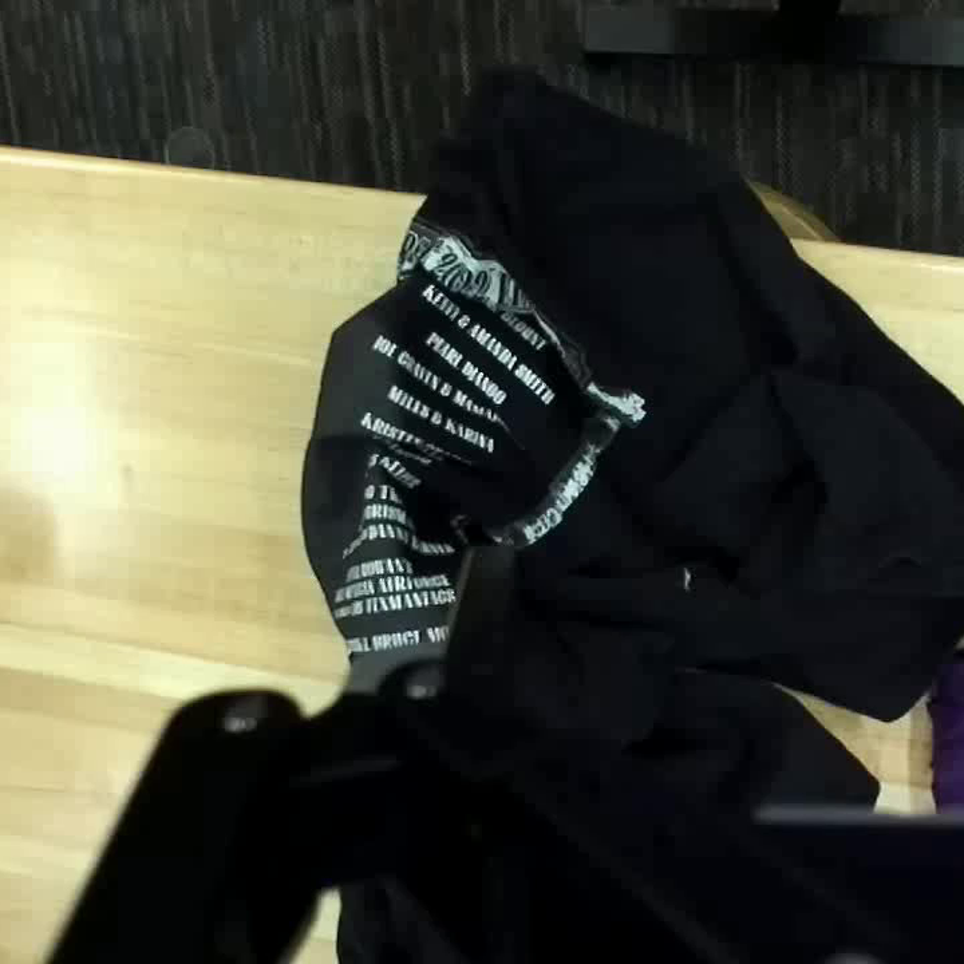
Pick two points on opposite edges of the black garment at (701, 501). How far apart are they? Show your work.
Actual span ~ 30.7 cm
Edges: (361, 310), (954, 643)
Span in the image = sqrt((954 - 361)**2 + (643 - 310)**2) = 680 px
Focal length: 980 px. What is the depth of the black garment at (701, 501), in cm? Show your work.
Depth = focal length * actual span / span in the image = 980 * 30.7 / 680 = 44.2 cm
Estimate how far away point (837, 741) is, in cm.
45.8
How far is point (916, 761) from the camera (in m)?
0.494
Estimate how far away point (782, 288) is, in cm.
42.1
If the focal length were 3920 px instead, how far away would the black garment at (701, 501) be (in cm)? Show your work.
Depth = focal length * actual span / span in the image = 3920 * 30.7 / 680 = 177.0 cm
